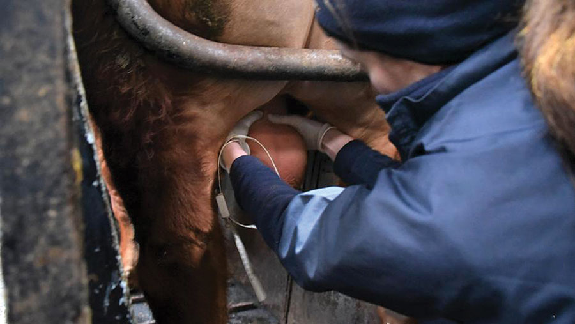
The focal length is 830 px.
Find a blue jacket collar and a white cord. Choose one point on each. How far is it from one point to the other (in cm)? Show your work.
Blue jacket collar: at (439, 91), depth ≈ 136.4 cm
White cord: at (219, 174), depth ≈ 183.5 cm
Gap in the image plane ≈ 42.4 cm
Depth gap = 183.5 - 136.4 = 47.1 cm
Straight-line distance = √(gap in the image plane² + depth gap²) = √(42.4² + 47.1²) = 63.4 cm
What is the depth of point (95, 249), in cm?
111.6
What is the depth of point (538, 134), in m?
1.267
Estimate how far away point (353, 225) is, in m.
1.354
